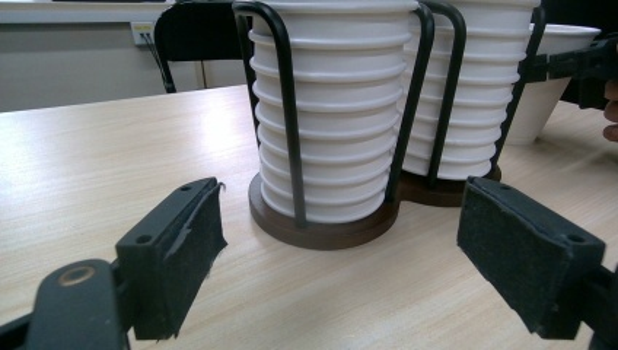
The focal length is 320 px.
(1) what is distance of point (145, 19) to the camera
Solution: Somewhere near 127.2 cm.
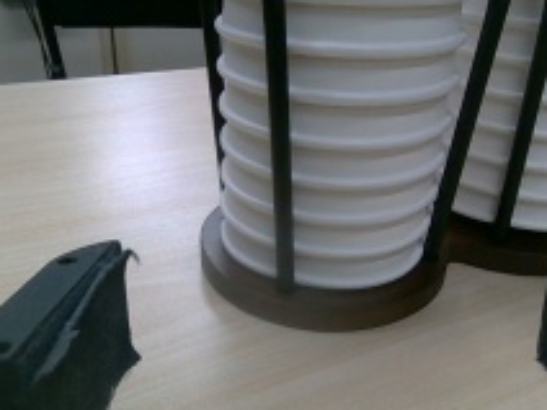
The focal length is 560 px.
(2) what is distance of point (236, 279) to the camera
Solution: Somewhere near 21.5 cm.
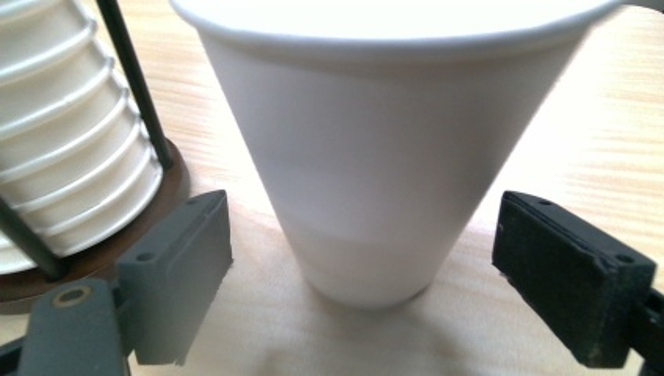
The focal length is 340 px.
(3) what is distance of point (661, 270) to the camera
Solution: Somewhere near 13.3 cm.
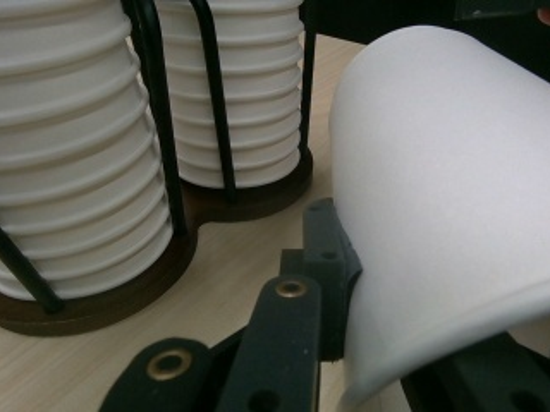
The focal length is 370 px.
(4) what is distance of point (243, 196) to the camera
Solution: Somewhere near 22.8 cm.
